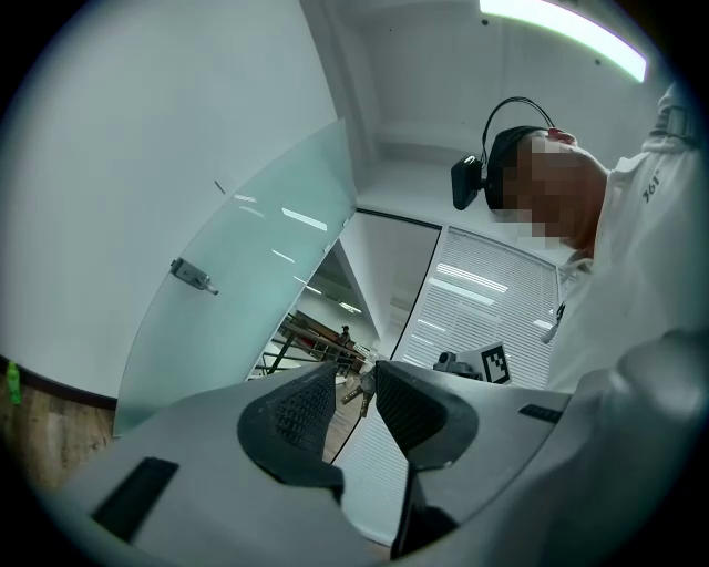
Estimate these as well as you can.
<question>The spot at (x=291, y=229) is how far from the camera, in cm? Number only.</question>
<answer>99.0</answer>
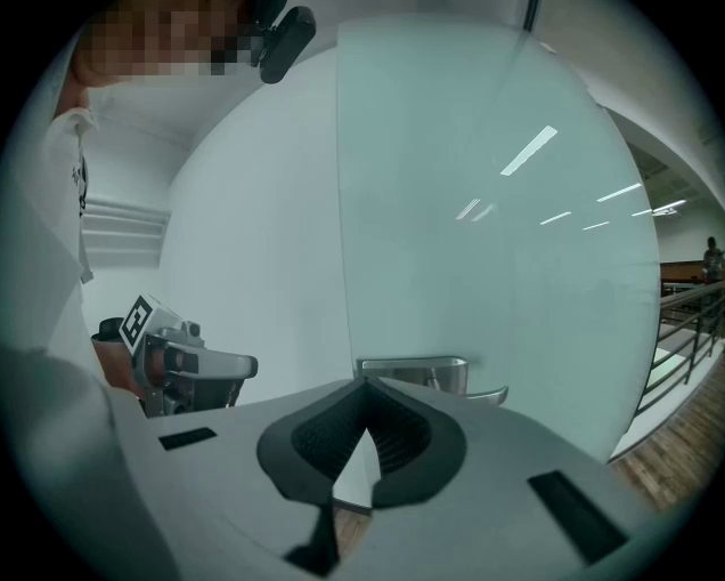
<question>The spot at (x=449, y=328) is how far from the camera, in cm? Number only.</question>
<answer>24.4</answer>
